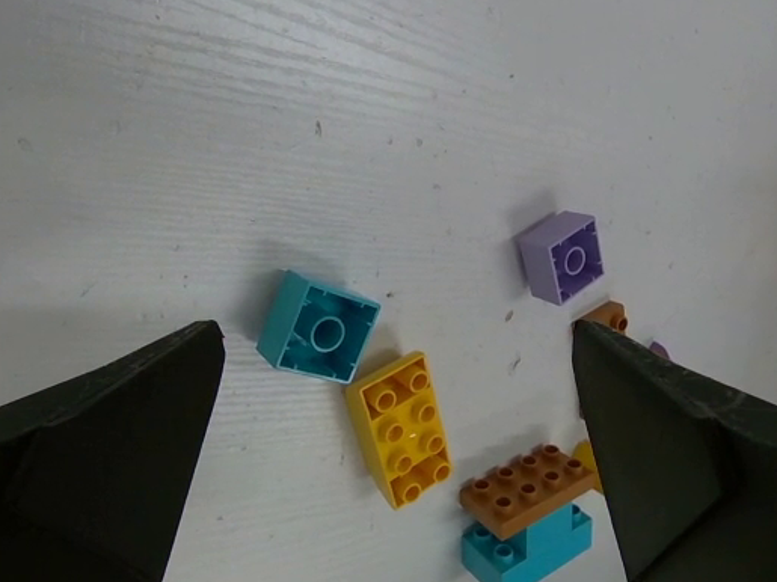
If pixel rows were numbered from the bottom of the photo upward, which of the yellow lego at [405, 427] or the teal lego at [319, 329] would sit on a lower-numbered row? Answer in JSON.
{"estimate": "the yellow lego"}
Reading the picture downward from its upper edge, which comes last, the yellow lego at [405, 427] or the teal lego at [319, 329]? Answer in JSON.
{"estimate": "the yellow lego"}
